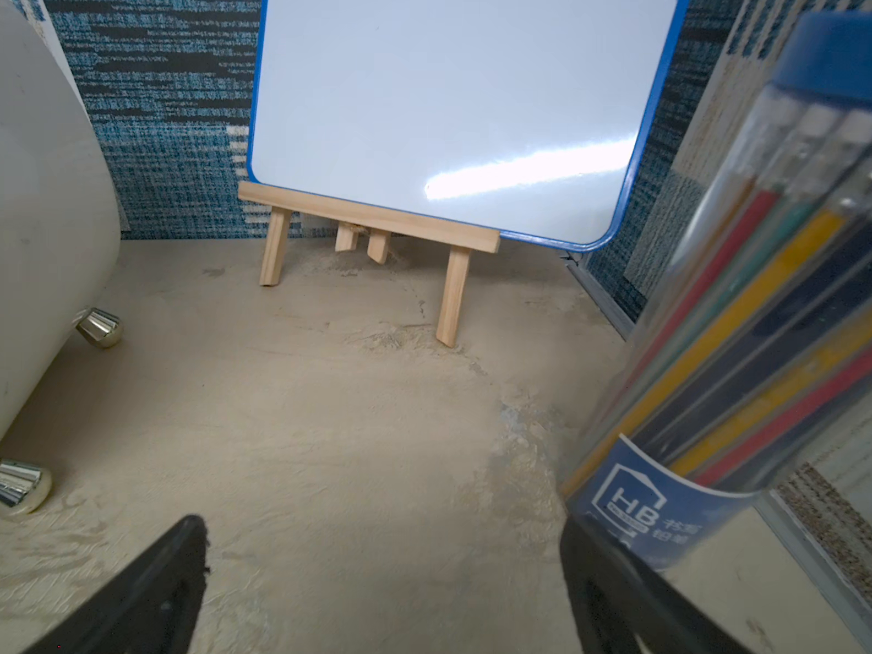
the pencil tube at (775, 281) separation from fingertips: 5.0 in
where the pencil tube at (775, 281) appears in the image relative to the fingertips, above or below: above
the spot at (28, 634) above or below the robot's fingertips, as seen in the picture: below
